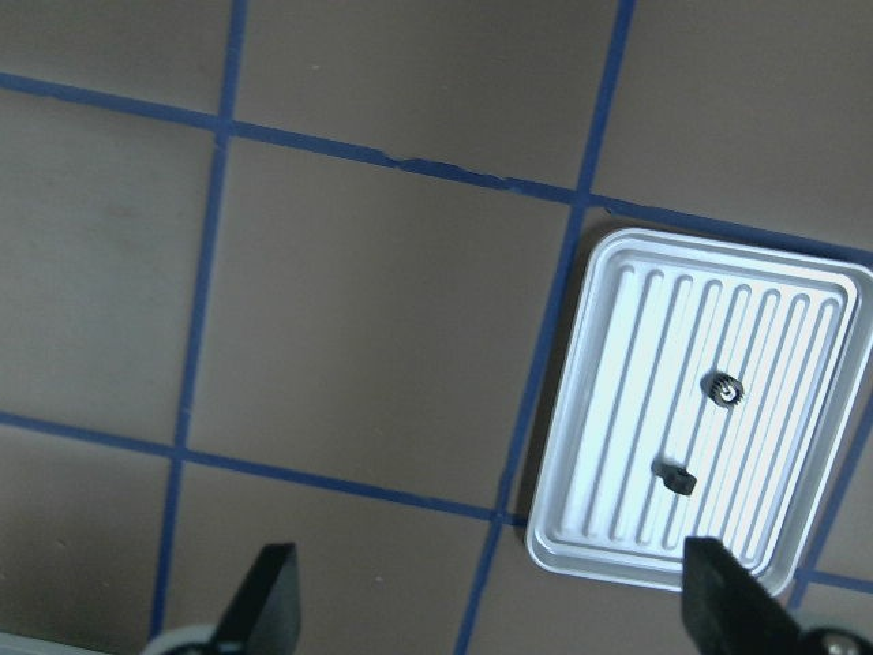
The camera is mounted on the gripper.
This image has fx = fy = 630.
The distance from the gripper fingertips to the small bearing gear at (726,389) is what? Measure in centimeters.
33.4 centimeters from the fingertips.
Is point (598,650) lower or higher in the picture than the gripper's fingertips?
Point (598,650) is lower in the picture.
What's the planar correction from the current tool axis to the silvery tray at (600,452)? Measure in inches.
It's 4.1 inches to the right and 2.6 inches down.
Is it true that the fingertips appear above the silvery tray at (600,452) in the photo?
No.
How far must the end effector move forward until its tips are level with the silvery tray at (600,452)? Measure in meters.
Around 0.294 meters to go.
